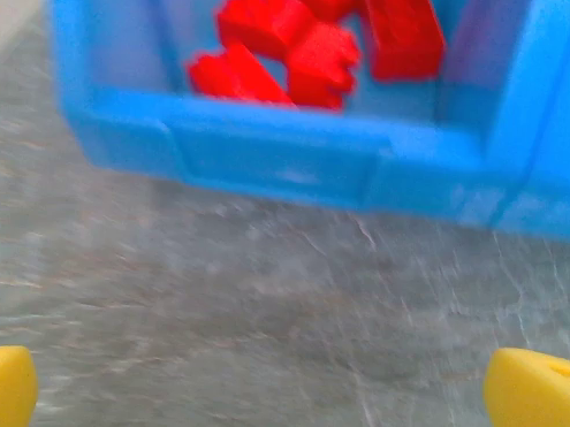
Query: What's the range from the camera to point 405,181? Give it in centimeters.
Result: 15 cm.
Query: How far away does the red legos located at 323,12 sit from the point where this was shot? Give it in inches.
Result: 10 in.
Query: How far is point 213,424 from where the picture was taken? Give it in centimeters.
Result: 15 cm.
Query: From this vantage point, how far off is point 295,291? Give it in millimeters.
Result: 175 mm.
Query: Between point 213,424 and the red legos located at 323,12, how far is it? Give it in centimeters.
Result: 21 cm.
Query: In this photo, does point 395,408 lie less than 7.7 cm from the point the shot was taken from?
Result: No.
